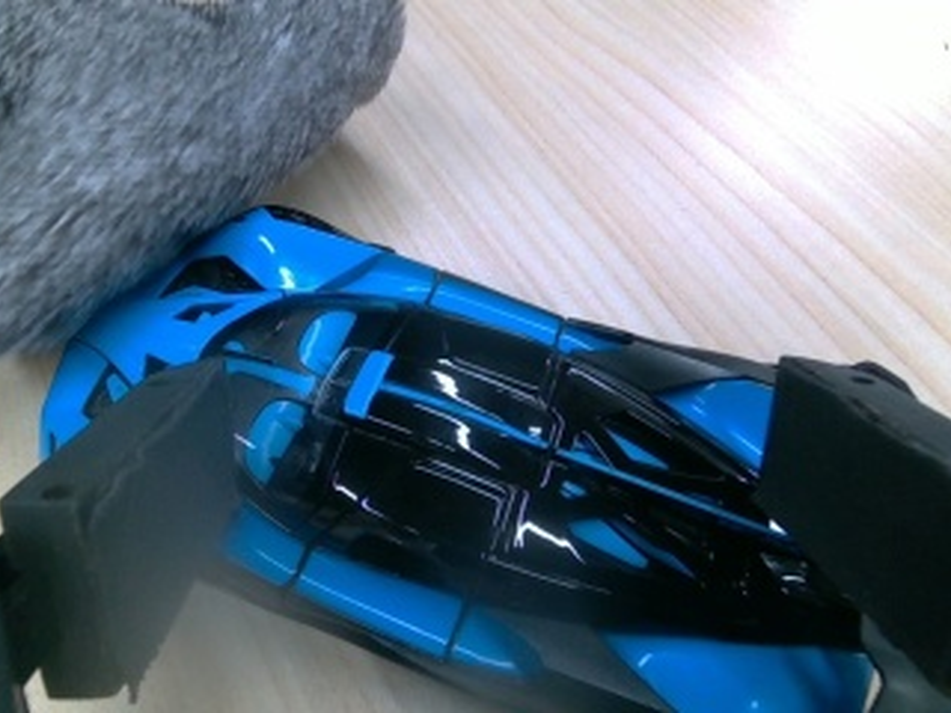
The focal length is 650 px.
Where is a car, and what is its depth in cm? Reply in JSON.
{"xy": [500, 521], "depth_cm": 9.5}
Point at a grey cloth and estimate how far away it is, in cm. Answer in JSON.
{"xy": [43, 182], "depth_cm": 12.0}
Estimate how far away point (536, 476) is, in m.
0.097
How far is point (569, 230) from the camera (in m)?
0.161
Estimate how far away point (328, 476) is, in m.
0.100
